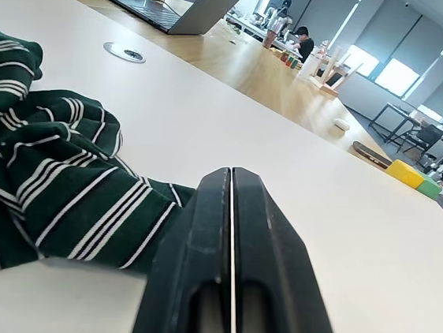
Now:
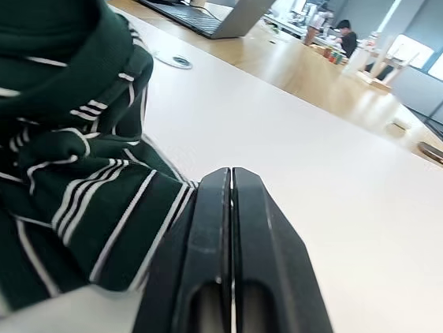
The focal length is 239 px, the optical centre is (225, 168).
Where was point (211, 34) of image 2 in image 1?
[169, 29]
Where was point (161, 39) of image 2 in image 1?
[115, 31]
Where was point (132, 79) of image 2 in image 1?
moved
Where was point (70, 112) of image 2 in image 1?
moved
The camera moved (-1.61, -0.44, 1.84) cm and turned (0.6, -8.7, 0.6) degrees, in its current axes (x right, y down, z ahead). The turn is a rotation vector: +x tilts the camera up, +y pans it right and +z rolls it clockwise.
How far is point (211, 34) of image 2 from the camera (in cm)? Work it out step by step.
Same point in image 1: (169, 29)
Lens distortion: small
Without the rotation = (169, 29) rotated by (-0.6, 8.7, -0.6) degrees = (205, 36)
Disparity in x = 205 - 211 = -6 px, too small to triangulate
Depth ≈ 61.0 cm
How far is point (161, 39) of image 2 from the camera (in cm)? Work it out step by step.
Same point in image 1: (115, 31)
Lens distortion: small
Without the rotation = (115, 31) rotated by (-0.6, 8.7, -0.6) degrees = (156, 43)
Disparity in x = 156 - 161 = -5 px, too small to triangulate
Depth ≈ 41.8 cm
